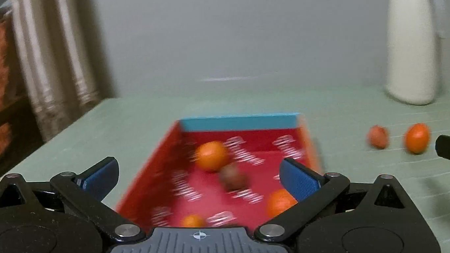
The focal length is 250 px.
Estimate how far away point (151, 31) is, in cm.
61.5
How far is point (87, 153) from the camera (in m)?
0.394
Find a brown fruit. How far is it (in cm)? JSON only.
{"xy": [378, 134], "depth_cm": 26.7}
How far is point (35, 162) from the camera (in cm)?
37.7
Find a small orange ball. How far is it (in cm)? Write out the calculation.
Position in the image: (212, 154)
Edge pixels: (196, 160), (228, 153)
Span in pixels = √((228 − 196)² + (160 − 153)²) = 33 px
Physical span ≈ 4.1 cm
Distance from the camera = focal length × physical span / span in pixels = 250 × 4.1 / 33 = 31.1 cm
